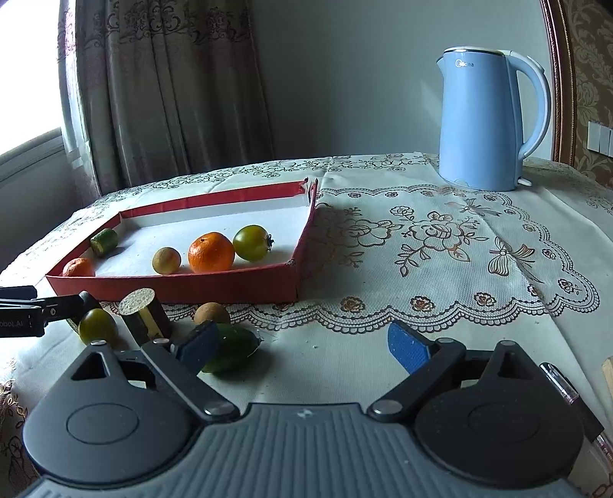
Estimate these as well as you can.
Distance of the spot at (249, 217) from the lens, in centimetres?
Approximately 36.4 cm.
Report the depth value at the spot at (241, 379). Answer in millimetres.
The spot at (241, 379) sits about 159 mm away.
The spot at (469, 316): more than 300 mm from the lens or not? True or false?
false
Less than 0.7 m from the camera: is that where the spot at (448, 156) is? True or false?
true
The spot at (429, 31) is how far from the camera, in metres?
Estimated at 0.693 m.
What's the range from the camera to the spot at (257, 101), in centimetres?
The depth is 122.0 cm.
